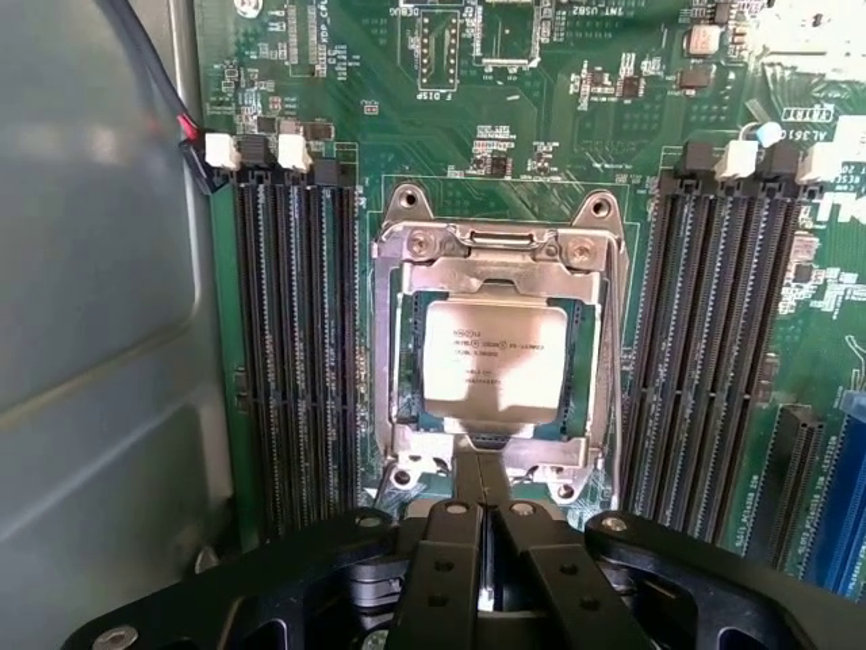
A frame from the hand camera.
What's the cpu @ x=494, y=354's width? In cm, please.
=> Approx. 4.3 centimeters.
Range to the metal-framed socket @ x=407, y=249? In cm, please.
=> Approx. 15.8 centimeters.
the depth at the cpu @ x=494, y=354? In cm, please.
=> Approx. 16.2 centimeters.
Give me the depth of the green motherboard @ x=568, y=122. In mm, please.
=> Approx. 149 millimeters.
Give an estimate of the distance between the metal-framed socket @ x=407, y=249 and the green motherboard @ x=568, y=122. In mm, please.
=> Approx. 58 millimeters.
